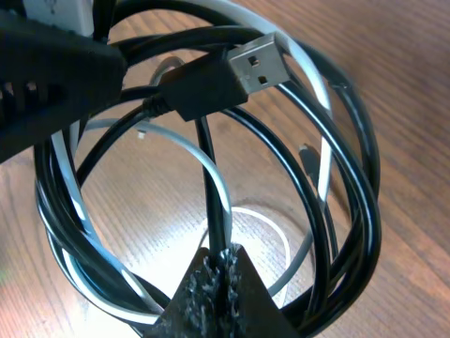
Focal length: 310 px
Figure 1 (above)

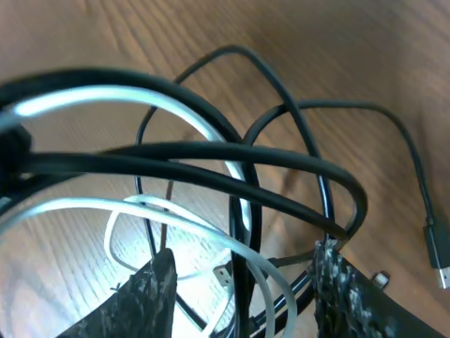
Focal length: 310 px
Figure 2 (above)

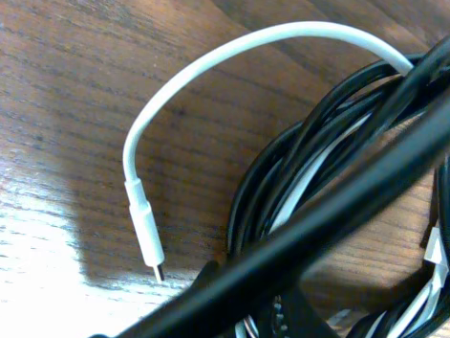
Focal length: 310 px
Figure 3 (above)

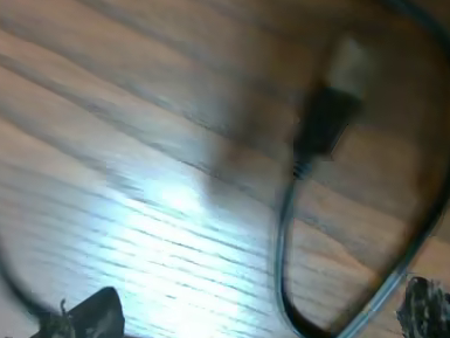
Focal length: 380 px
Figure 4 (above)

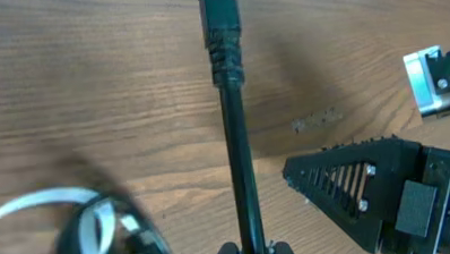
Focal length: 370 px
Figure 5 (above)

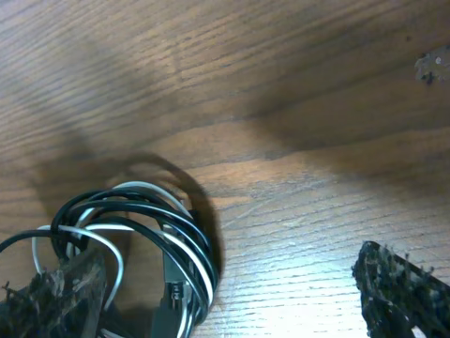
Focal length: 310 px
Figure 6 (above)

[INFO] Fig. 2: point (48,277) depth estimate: 11.2 inches.
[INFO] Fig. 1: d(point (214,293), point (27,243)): 14.4 inches.
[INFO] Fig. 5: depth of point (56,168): 11.3 inches.
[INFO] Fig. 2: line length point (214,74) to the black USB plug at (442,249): 8.9 inches.
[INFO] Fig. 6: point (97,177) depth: 8.9 inches.
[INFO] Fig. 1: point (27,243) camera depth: 13.6 inches.
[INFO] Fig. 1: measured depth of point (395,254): 8.7 inches.
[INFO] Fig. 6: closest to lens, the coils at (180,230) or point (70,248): The coils at (180,230).
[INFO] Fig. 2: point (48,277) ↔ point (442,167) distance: 13.5 inches.
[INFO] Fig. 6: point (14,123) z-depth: 10.4 inches.
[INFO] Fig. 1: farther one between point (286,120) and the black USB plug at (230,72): Point (286,120).
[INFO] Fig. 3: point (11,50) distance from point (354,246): 4.8 inches.
